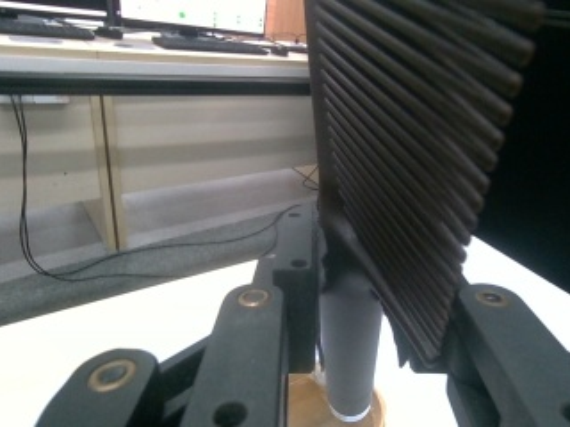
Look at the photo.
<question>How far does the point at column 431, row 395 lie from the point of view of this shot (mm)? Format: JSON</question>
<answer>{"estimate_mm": 327}</answer>
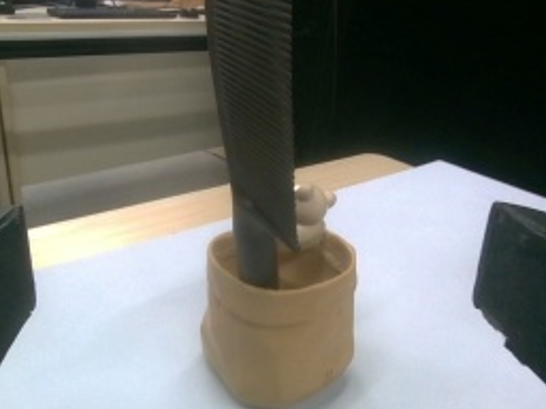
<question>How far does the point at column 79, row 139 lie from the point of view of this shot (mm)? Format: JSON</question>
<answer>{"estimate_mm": 1401}</answer>
